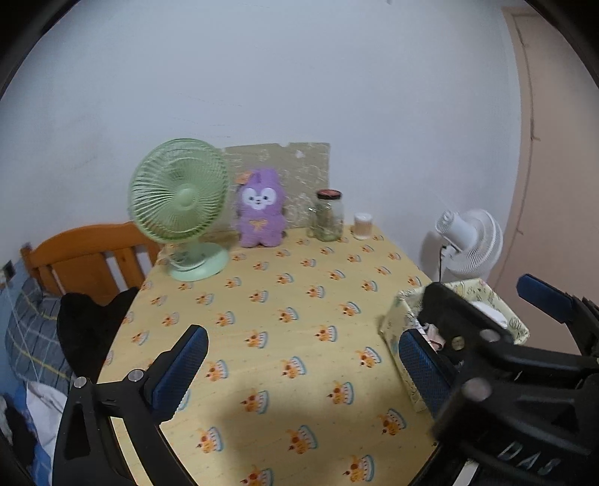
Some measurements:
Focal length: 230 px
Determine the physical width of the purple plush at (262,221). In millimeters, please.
122 mm
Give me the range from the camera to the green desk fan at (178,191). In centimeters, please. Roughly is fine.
37 cm
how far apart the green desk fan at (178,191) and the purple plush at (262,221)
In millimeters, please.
274 mm
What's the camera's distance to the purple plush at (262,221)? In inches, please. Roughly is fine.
24 in
